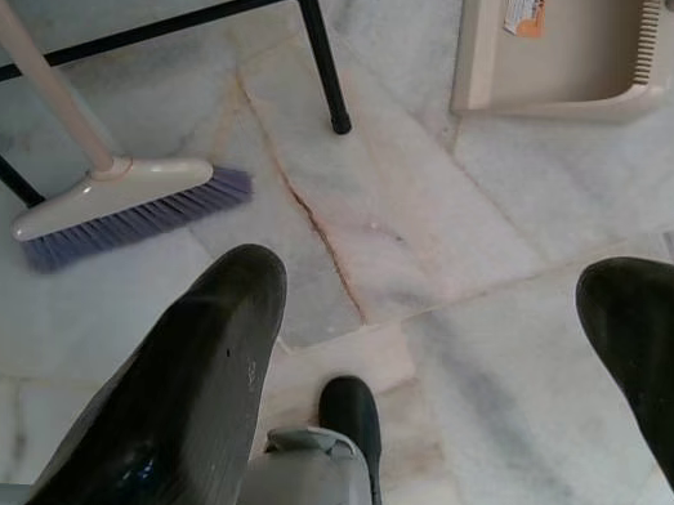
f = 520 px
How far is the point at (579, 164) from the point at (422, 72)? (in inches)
9.4 inches.
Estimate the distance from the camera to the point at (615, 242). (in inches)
25.2 inches.
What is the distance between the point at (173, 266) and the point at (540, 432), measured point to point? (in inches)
20.0 inches.
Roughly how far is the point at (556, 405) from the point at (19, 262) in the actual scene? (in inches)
28.3 inches.
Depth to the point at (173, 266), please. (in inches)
27.2 inches.
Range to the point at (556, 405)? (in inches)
24.5 inches.
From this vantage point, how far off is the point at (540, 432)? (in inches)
24.5 inches.
